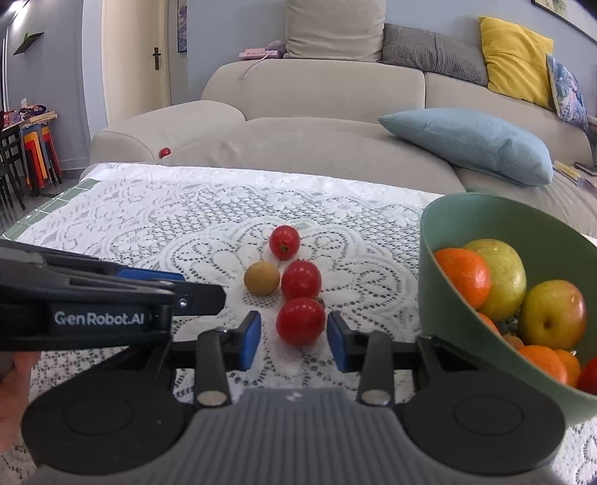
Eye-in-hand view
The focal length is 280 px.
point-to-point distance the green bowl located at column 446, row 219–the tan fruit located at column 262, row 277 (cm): 14.4
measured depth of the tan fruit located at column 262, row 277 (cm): 20.8
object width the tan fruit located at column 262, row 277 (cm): 2.8
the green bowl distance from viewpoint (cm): 18.3
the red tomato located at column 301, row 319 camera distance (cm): 15.8
